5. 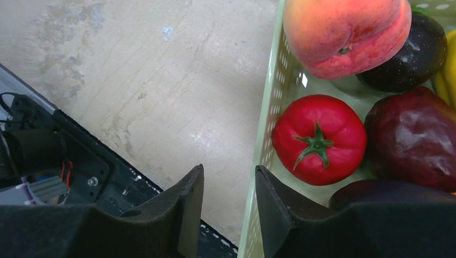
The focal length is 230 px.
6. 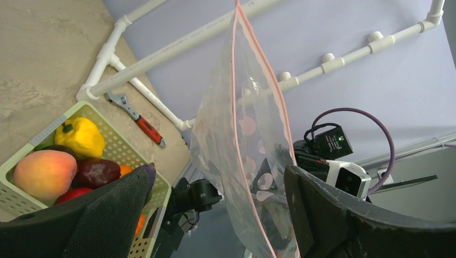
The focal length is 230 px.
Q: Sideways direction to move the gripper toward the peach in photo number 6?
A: Left.
